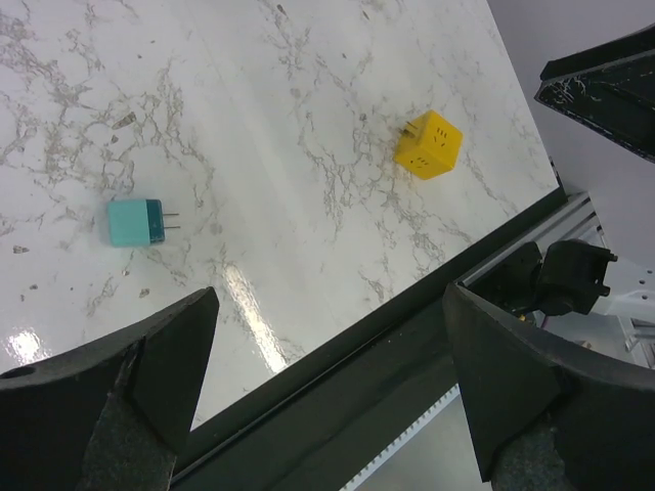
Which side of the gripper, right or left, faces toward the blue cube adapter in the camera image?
left
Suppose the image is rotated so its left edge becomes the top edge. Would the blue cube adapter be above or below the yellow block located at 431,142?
above
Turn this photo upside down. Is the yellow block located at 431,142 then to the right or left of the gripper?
left
